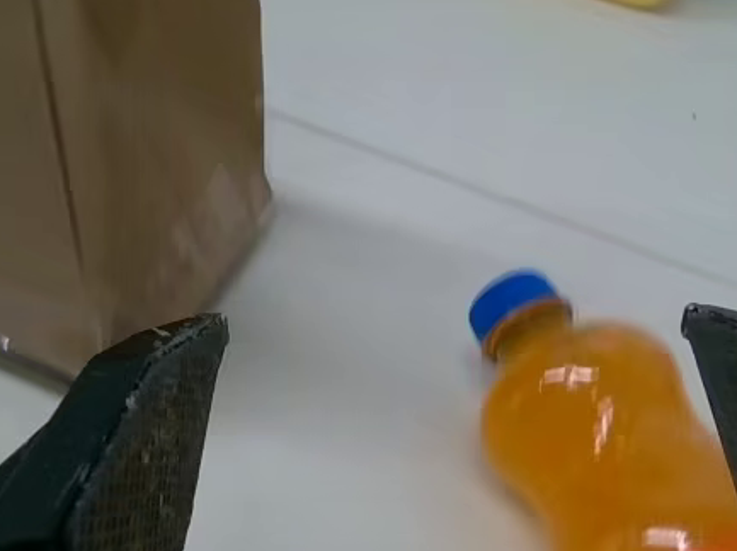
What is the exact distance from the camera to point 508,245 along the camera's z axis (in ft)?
0.903

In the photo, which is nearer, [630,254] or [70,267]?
[70,267]

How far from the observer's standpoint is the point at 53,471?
62 mm

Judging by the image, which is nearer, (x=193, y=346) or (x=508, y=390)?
(x=193, y=346)

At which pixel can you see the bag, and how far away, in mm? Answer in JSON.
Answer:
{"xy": [55, 84], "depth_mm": 137}

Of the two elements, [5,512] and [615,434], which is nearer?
[5,512]

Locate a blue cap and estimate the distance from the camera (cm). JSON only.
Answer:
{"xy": [514, 303], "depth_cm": 20.5}

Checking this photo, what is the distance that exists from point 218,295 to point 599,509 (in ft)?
0.465

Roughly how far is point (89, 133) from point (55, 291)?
49 millimetres

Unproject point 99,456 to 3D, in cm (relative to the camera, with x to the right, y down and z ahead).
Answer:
(-2.5, 1.7, 6.4)

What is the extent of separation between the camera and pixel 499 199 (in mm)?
298

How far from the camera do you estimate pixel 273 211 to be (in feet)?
0.898

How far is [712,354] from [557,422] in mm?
84

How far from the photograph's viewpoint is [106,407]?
0.228ft

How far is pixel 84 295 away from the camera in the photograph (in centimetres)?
17.4

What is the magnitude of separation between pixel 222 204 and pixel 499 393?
111mm

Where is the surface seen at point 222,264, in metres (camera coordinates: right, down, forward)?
(-0.051, -0.004, 0.241)

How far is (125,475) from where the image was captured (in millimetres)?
68

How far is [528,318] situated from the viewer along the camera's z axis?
202 mm
